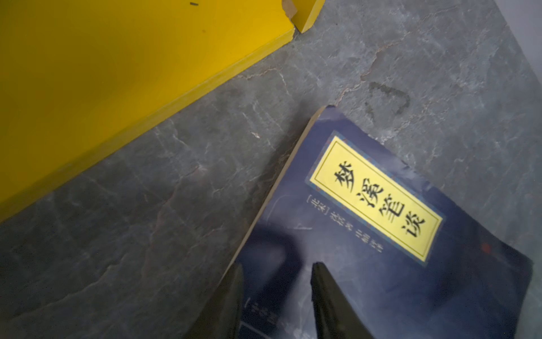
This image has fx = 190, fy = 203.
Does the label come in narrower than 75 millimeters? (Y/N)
Y

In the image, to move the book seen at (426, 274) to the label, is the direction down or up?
up

